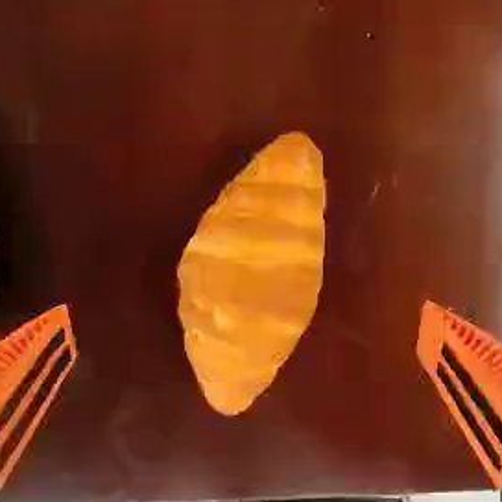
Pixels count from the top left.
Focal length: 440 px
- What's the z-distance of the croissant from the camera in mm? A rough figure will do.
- Depth: 191 mm.
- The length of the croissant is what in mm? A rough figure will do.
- I make the croissant about 114 mm.
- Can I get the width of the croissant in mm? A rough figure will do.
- I'd say 66 mm.
